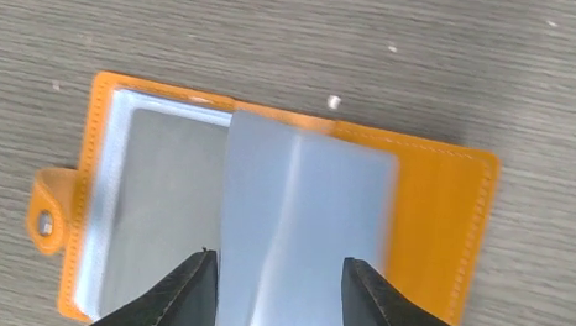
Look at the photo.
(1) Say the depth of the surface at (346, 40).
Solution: It's roughly 20.6 centimeters from the lens.
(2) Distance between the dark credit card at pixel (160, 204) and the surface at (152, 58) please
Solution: Roughly 5.8 centimeters in a straight line.
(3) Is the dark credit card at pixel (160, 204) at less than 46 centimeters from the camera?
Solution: Yes
